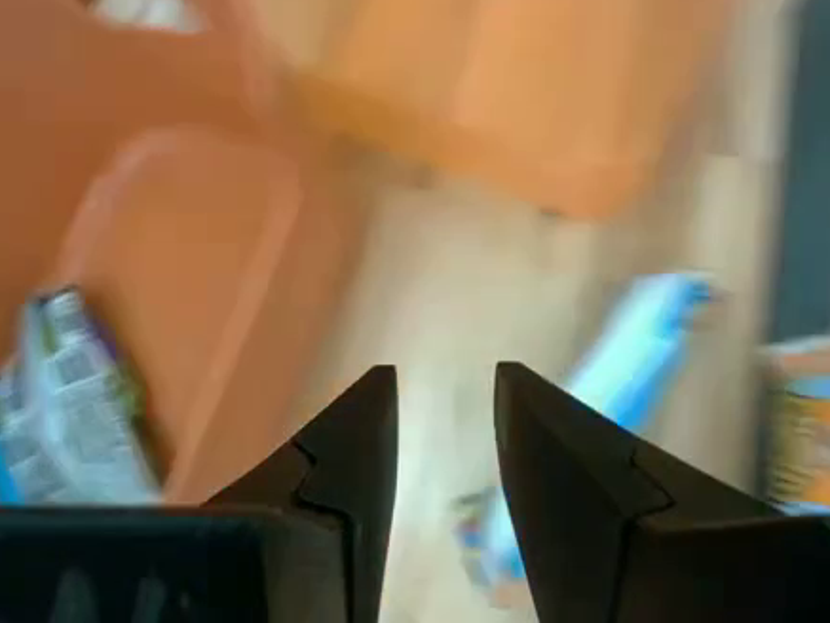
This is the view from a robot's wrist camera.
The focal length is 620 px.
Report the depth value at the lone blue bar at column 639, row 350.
Roughly 19.7 centimeters.
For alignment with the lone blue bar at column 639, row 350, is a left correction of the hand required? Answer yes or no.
No.
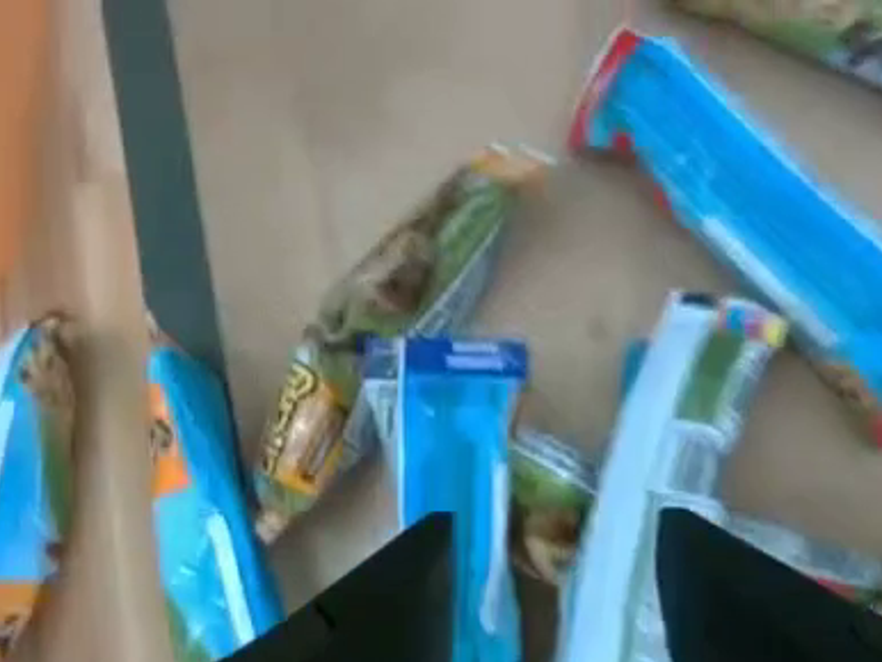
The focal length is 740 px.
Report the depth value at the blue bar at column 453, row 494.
Roughly 18.1 centimeters.
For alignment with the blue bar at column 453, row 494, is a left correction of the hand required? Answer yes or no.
Yes.
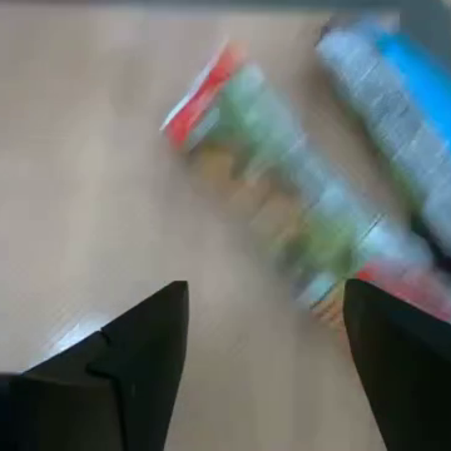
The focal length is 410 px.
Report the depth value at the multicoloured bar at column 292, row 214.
Roughly 13.5 centimeters.
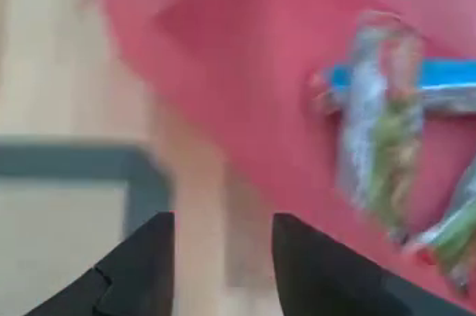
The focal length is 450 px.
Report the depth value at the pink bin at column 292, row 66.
Roughly 28.7 centimeters.
